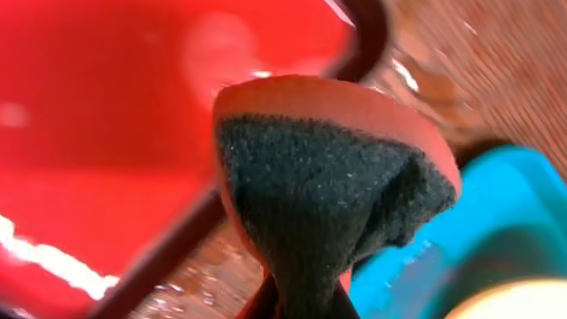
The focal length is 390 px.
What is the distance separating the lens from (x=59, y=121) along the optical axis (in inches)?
8.14

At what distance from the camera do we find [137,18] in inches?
7.84

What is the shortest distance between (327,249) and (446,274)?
254mm

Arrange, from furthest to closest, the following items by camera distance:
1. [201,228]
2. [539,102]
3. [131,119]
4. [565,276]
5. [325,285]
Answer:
1. [565,276]
2. [539,102]
3. [201,228]
4. [131,119]
5. [325,285]

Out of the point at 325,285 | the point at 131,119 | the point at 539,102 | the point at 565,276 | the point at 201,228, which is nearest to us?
the point at 325,285

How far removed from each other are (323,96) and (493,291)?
0.929 feet

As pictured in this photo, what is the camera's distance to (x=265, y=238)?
0.08 metres

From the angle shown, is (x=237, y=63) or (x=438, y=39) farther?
(x=438, y=39)

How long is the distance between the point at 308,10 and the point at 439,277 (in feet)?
0.71

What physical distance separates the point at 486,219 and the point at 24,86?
304 mm

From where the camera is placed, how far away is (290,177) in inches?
3.16

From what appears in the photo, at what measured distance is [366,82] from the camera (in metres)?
0.24

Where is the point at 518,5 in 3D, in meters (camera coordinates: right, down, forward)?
(0.152, -0.100, 0.245)

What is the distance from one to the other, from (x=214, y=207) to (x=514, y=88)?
216 mm

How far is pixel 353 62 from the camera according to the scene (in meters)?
0.22

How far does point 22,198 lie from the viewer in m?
0.21

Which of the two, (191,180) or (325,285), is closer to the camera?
(325,285)

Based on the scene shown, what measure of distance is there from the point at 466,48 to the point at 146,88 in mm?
197

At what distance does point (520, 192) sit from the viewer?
0.28 meters

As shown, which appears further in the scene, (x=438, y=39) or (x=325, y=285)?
(x=438, y=39)

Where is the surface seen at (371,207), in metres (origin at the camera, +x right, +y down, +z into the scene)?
(0.019, 0.010, 0.084)

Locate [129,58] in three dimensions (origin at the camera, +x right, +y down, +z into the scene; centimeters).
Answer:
(-7.9, -5.2, 20.4)

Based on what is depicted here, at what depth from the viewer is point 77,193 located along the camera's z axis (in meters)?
0.22
